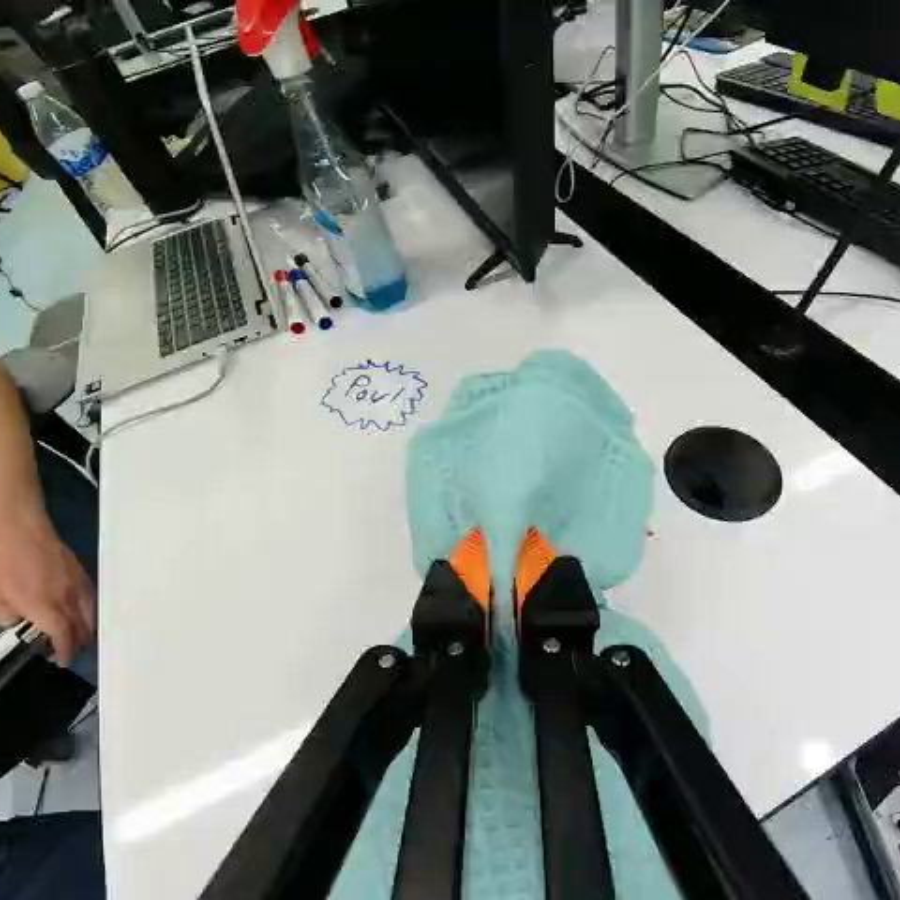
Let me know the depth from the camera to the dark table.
Not found.
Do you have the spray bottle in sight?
Yep.
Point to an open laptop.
(190, 289)
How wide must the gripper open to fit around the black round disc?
9.0 centimeters.
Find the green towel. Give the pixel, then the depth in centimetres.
(527, 450), 20.2 centimeters
